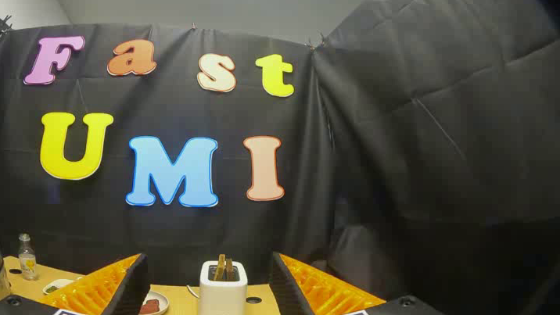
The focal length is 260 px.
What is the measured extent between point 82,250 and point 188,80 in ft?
3.118

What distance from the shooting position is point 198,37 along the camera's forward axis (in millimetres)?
1096

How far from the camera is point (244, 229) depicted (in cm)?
95.6

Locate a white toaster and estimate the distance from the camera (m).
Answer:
(223, 291), 0.517 m

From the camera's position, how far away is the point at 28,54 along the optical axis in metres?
0.608

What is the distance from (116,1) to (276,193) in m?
2.949

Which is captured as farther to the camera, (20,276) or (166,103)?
(166,103)

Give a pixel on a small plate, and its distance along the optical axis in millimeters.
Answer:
(153, 306), 542 millimeters

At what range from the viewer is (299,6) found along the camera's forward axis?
2.220m

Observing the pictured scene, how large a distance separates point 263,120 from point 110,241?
2.843ft

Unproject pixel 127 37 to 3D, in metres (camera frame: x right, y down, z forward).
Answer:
(-0.687, -0.673, 0.909)

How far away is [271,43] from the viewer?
1.296 m

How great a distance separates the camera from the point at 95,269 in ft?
2.246

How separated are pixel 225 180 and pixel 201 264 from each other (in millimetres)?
393

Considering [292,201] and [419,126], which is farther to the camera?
[292,201]

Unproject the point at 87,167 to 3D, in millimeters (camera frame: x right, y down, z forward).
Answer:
(-725, 49, 750)

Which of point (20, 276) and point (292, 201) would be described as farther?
point (292, 201)

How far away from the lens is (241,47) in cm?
119.9

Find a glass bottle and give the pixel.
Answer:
(26,258)

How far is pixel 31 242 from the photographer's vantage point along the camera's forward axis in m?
0.567
